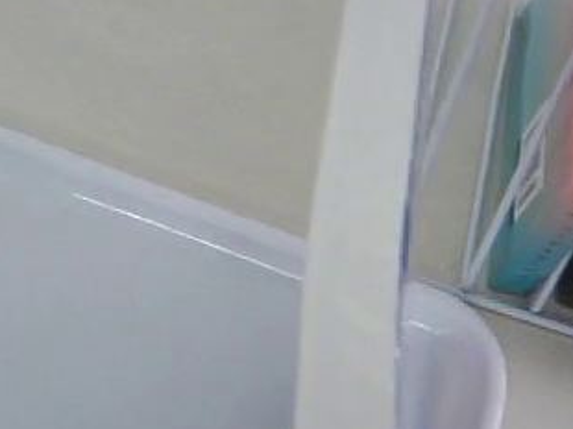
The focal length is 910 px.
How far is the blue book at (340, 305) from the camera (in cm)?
10.2
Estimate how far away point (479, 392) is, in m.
0.33
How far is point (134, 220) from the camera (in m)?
0.33
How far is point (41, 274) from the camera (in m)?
0.32
